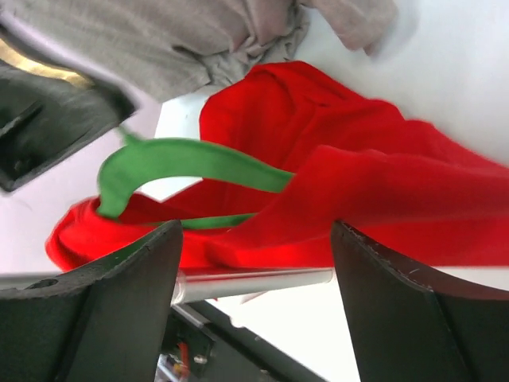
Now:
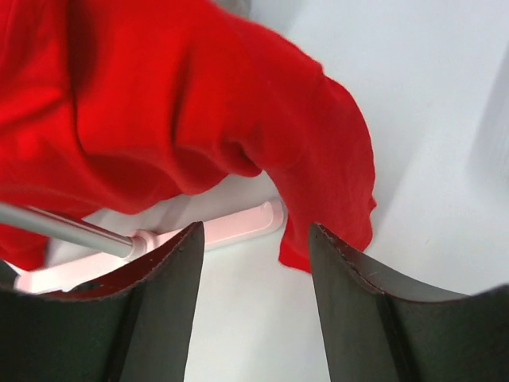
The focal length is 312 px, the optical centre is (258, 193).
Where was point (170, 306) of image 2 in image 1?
on the gripper
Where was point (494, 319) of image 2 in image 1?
on the gripper
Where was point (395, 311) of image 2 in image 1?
on the gripper
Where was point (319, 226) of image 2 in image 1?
on the gripper
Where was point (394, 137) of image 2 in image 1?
out of view
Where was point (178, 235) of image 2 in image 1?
on the gripper
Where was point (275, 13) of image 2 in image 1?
out of view
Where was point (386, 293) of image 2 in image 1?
on the gripper
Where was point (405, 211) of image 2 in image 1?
out of view
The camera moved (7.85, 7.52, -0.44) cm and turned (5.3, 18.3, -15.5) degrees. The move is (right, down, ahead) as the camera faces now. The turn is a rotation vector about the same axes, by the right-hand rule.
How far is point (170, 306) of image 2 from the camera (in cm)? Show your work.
Same point in image 1: it moves with the camera, so can't triangulate
Estimated depth ~ 9.6 cm
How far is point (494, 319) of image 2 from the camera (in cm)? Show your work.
Same point in image 1: it moves with the camera, so can't triangulate
Estimated depth ~ 3.7 cm
